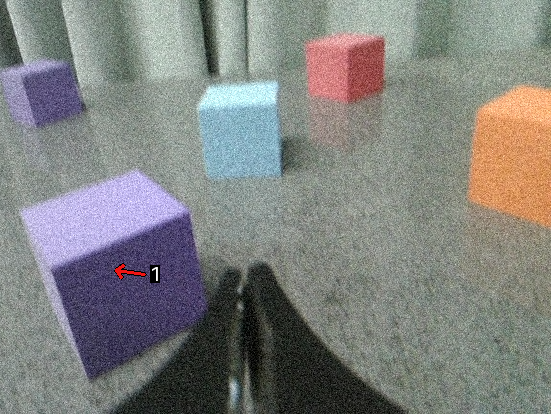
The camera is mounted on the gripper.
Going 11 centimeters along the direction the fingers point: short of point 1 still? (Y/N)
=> N
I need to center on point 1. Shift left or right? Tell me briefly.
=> left
